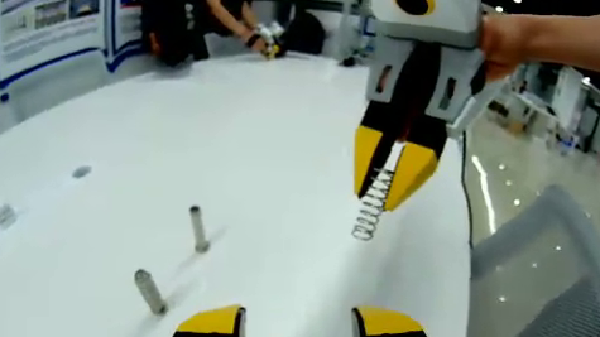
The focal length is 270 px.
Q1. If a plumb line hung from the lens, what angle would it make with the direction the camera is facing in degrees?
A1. Around 59 deg.

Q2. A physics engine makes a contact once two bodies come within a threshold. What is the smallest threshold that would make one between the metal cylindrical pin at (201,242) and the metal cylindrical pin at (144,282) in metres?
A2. Around 0.076 m.

